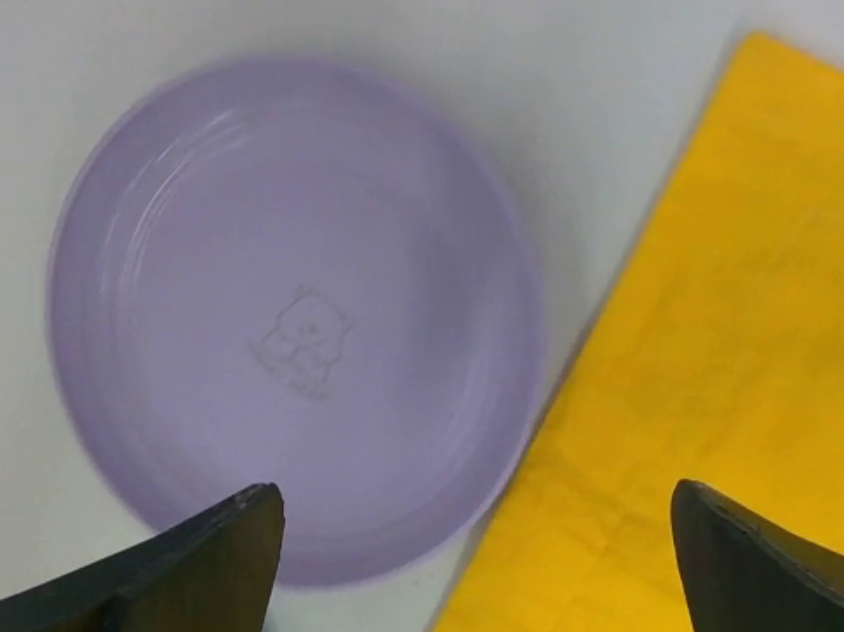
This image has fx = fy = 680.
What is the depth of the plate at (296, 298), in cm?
27.1
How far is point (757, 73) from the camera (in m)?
0.231
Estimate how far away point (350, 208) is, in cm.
26.6
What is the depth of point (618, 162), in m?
0.245
